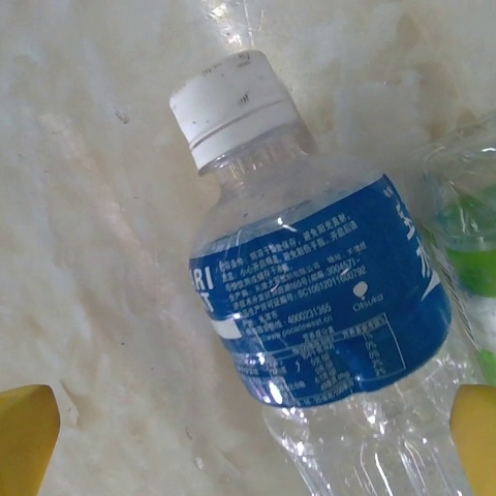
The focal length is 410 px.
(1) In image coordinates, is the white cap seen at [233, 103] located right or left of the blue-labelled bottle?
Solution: left
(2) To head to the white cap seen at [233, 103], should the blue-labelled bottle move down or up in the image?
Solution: up
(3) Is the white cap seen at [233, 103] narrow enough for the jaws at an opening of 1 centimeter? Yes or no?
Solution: no
